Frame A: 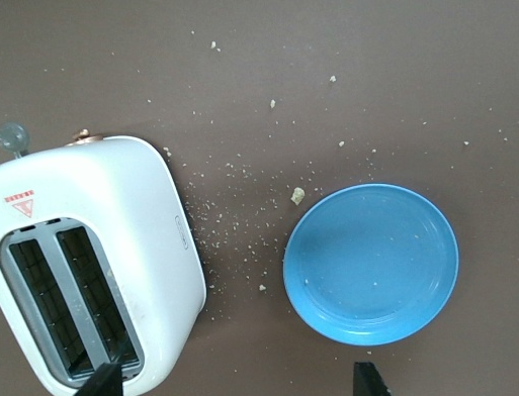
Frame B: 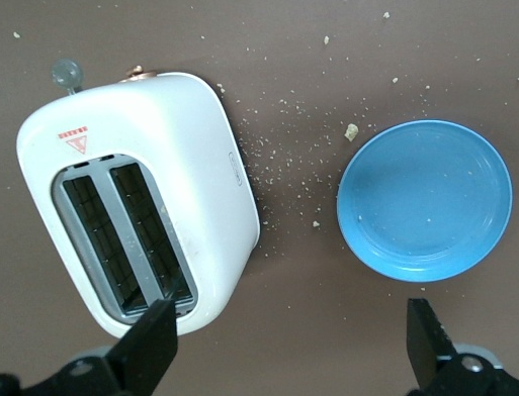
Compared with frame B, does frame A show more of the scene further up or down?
Up
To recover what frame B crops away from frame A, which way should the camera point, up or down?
Up
